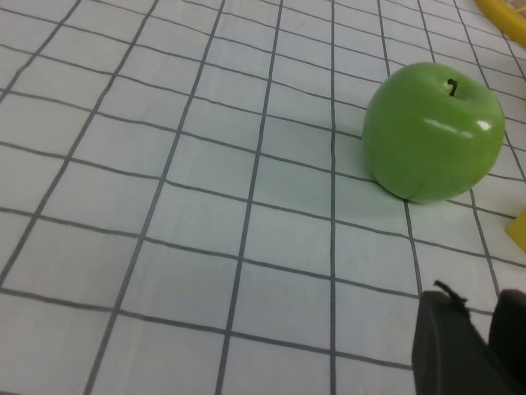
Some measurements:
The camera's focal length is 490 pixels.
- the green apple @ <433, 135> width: 7.7 cm
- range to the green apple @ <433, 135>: 26.4 cm
